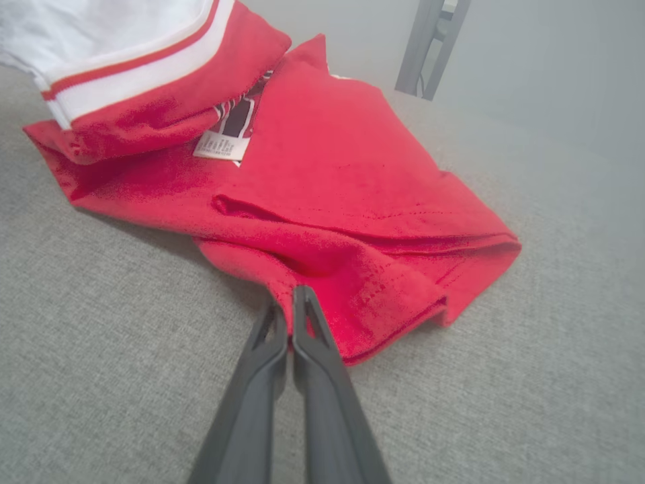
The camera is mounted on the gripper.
Input: The small label at (x=221, y=145) is how far from the camera?
Output: 17.9 centimeters
Input: Tell me the distance from the viewpoint to point (x=550, y=197).
Output: 23.0 centimeters
Input: For this image, determine the depth of point (x=320, y=234).
Output: 13.8 centimeters
